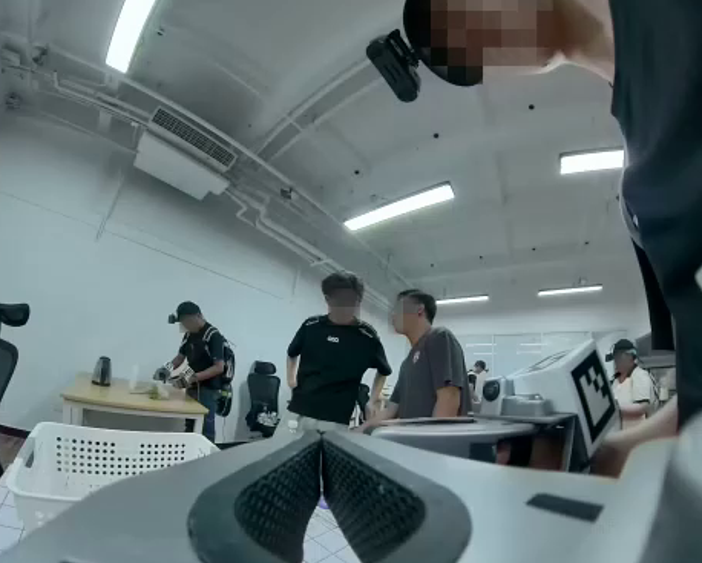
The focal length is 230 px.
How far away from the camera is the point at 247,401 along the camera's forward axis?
2544 mm

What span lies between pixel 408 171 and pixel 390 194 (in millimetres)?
476

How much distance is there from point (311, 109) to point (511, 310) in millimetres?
5444

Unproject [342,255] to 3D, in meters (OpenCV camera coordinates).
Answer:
(-0.152, -0.488, 4.330)

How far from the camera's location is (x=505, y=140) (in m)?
2.282

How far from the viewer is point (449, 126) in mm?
2277

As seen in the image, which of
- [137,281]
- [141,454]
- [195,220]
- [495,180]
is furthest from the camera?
[495,180]

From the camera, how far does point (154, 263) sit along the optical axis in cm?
196.2

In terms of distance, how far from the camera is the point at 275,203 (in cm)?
313.1

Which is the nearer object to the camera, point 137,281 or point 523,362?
point 137,281

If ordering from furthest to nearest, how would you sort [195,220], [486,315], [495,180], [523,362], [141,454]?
[486,315], [523,362], [495,180], [195,220], [141,454]

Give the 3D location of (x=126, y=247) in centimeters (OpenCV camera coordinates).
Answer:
(-225.4, -43.6, 173.3)

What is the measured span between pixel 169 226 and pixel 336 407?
258.6 centimetres

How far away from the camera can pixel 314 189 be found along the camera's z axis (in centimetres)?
328.7

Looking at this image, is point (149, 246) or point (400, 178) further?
point (400, 178)

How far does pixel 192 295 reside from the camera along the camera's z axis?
2.260m

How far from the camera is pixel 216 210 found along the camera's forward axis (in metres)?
2.685

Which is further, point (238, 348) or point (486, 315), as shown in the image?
point (486, 315)

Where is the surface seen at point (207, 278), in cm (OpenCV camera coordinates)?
(-169.6, -7.6, 244.8)

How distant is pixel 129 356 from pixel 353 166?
336.8 centimetres

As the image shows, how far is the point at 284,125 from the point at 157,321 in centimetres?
235.6

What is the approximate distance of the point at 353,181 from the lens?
10.316ft

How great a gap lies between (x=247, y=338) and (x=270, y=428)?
1195mm
